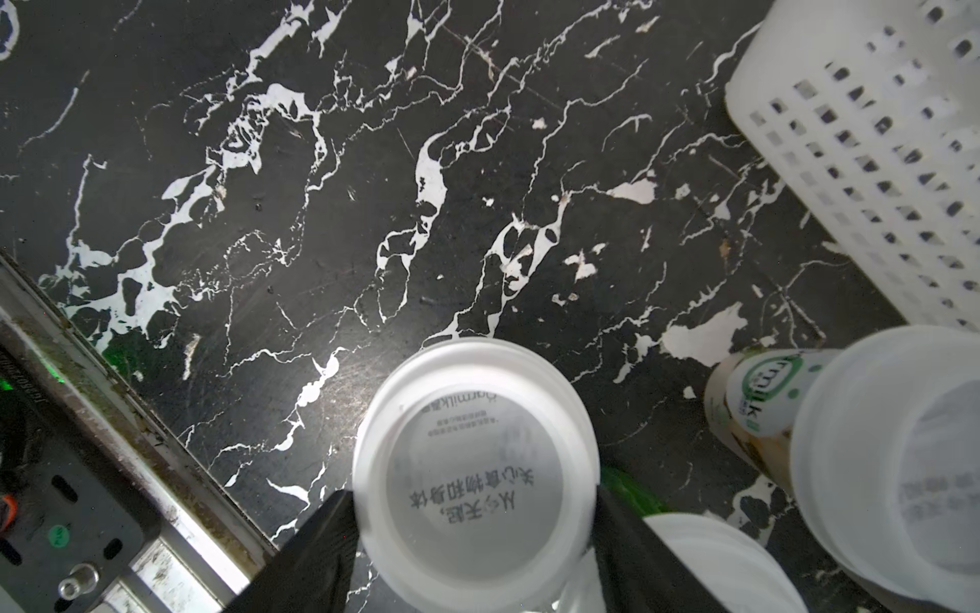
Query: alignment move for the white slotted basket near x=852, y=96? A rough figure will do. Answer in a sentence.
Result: The horizontal and vertical correction to target the white slotted basket is 12 cm right and 10 cm up.
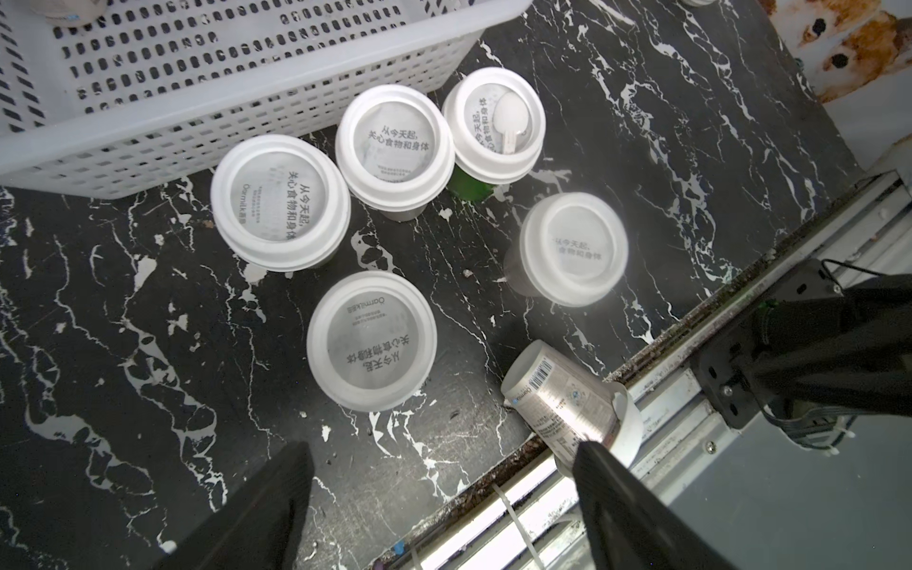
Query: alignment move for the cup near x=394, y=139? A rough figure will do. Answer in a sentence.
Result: The horizontal and vertical correction to target the cup near x=394, y=139 is 3 cm left and 7 cm up.
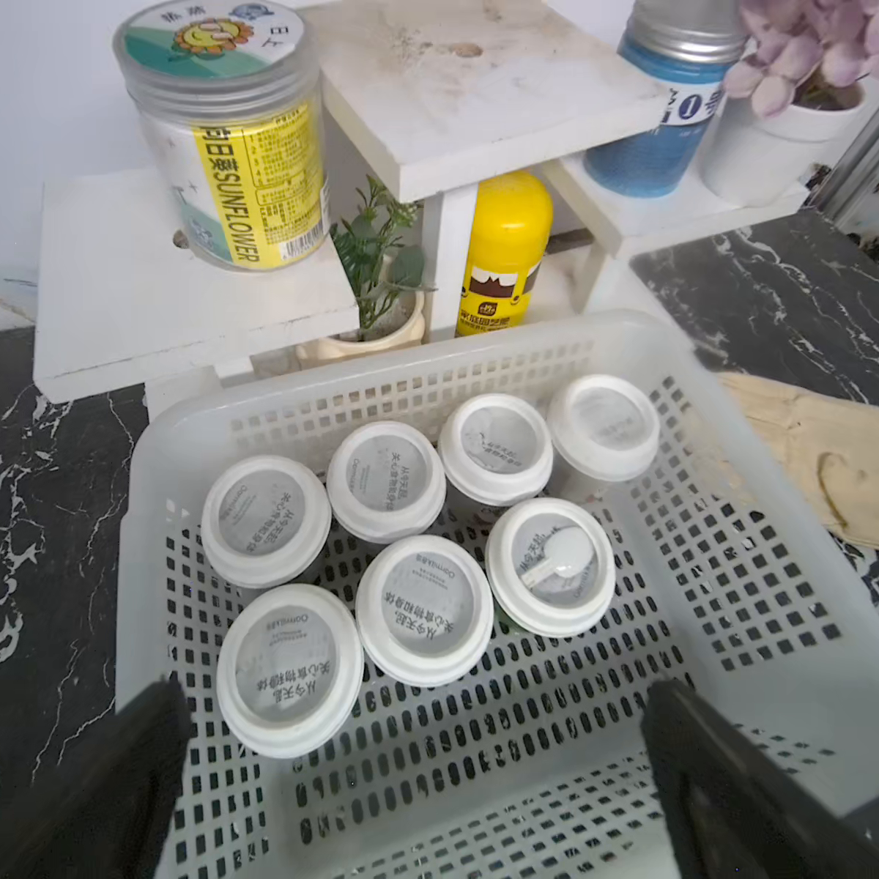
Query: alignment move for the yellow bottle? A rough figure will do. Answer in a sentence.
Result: The horizontal and vertical correction to target the yellow bottle is 6 cm right and 5 cm up.
